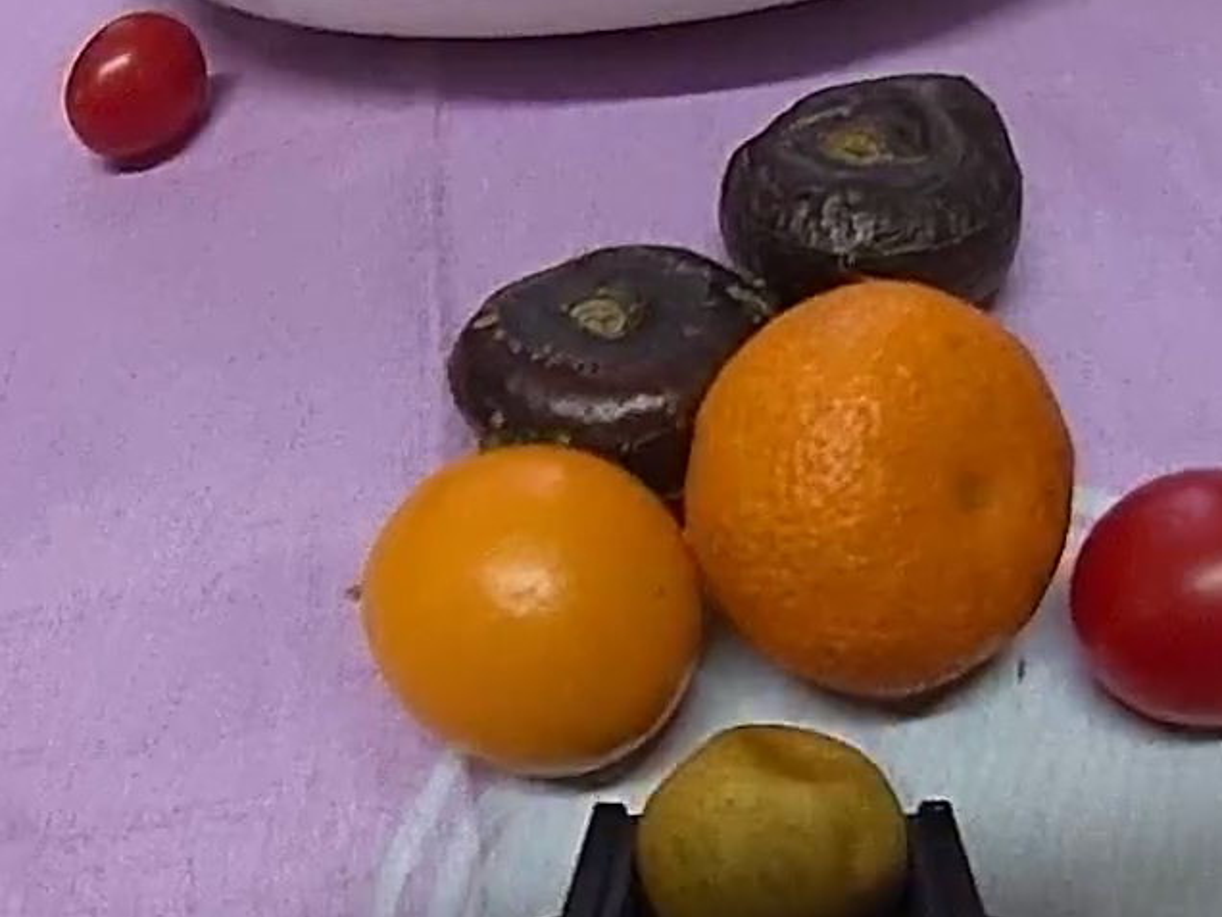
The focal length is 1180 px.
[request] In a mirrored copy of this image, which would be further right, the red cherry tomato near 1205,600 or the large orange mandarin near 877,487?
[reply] The large orange mandarin.
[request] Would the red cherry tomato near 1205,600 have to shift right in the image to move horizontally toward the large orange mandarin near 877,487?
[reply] No.
